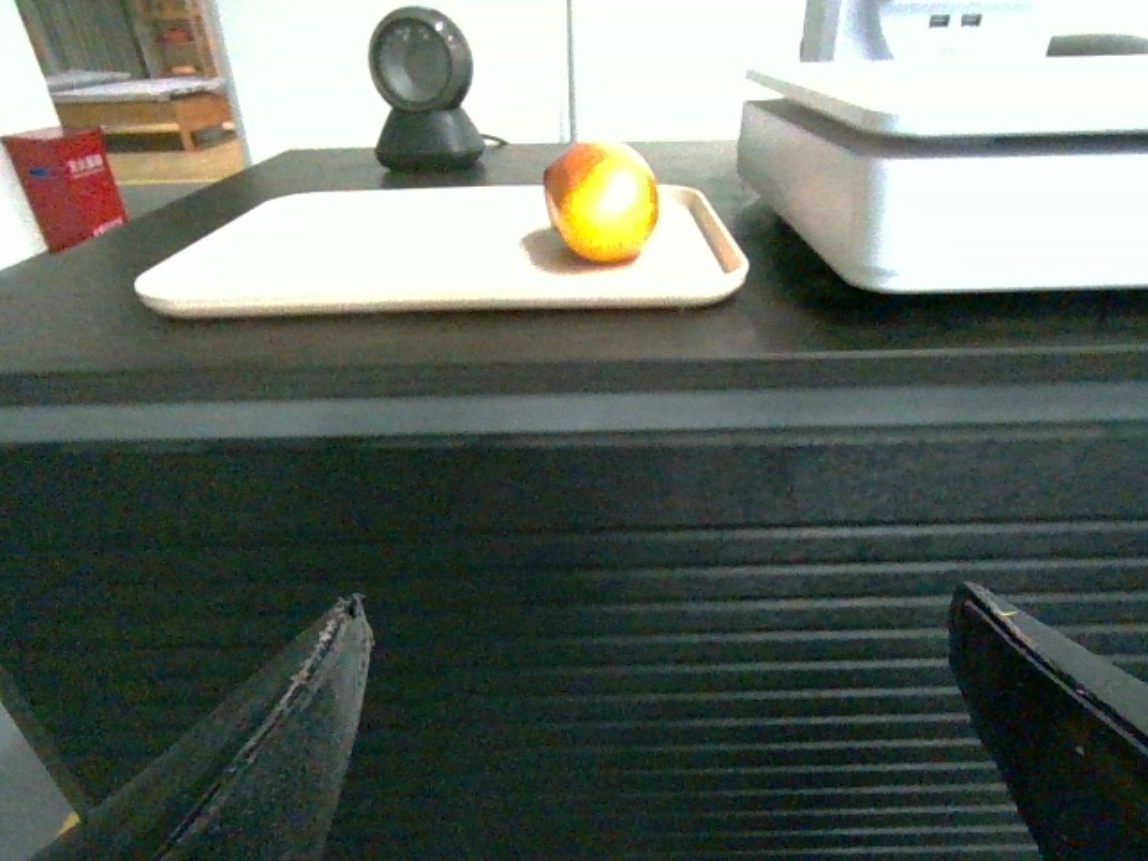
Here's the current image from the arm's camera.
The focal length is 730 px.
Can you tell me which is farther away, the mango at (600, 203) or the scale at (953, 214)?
mango
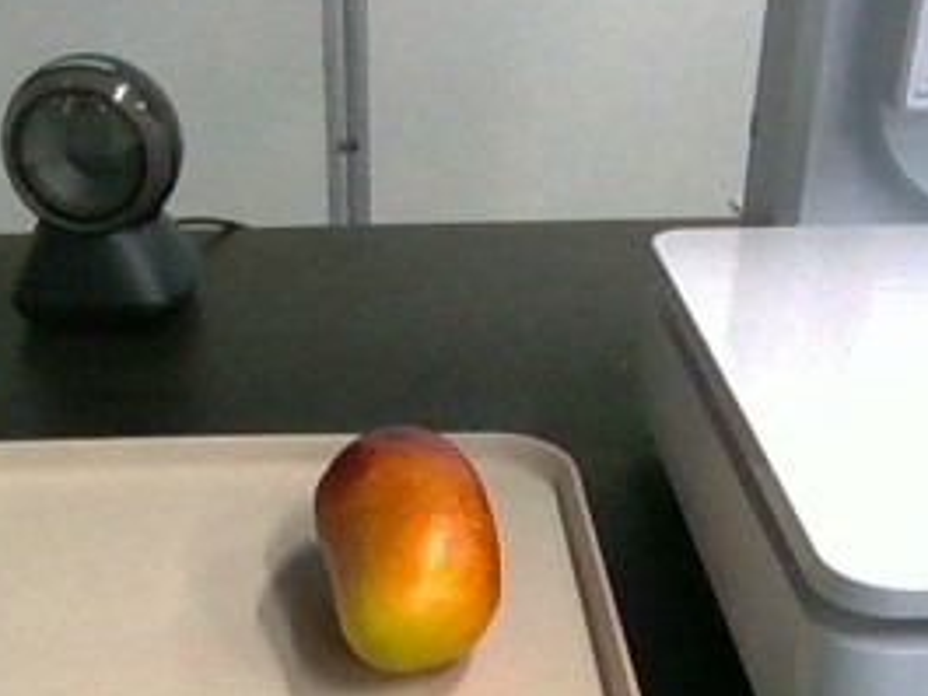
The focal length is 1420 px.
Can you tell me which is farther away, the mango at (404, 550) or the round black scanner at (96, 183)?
round black scanner
